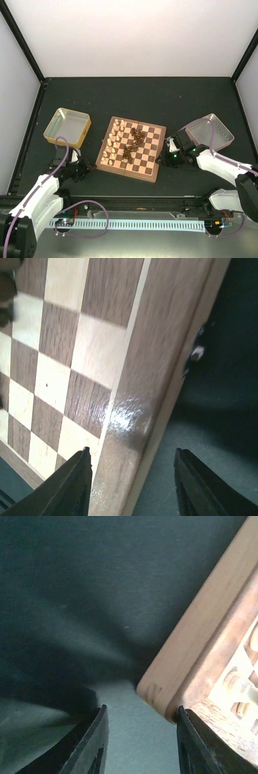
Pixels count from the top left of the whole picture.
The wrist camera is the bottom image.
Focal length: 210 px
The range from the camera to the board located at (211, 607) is 9.8 centimetres.
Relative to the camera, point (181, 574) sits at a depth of 9.6 centimetres.
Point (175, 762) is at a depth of 15.6 centimetres.
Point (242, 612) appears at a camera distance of 9.7 centimetres.
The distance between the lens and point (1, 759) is 7.6 centimetres.
